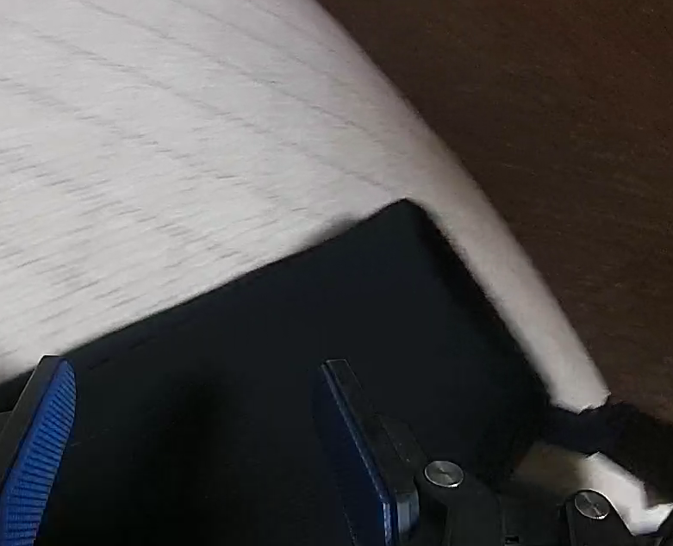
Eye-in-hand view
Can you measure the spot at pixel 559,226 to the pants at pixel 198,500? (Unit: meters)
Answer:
0.293 meters
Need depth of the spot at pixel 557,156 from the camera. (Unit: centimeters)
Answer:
33.1 centimeters
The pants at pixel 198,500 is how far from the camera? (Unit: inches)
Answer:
5.6 inches
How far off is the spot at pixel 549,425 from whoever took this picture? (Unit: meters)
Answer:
0.227 meters
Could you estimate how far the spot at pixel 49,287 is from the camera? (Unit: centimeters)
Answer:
14.7 centimeters
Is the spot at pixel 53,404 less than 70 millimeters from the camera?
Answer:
no
